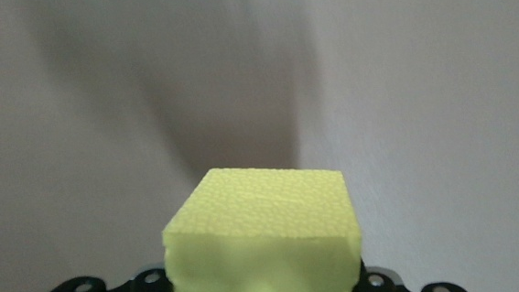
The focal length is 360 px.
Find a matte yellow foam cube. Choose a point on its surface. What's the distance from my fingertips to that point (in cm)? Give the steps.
Where the fingertips would meet: pixel (273, 257), depth ≈ 16.4 cm
Matte yellow foam cube: pixel (263, 241), depth ≈ 10.3 cm
Forward = object depth - fingertip depth = 10.3 - 16.4 = -6.1 cm
Right of the fingertips ≈ 0.1 cm
Down from the fingertips ≈ -2.8 cm
Total distance = √(forward² + right² + down²) = √((-6.1)² + 0.1² + (-2.8)²) = 6.7 cm
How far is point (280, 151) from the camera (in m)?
0.215
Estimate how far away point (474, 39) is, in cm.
20.7
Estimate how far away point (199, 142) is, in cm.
20.9
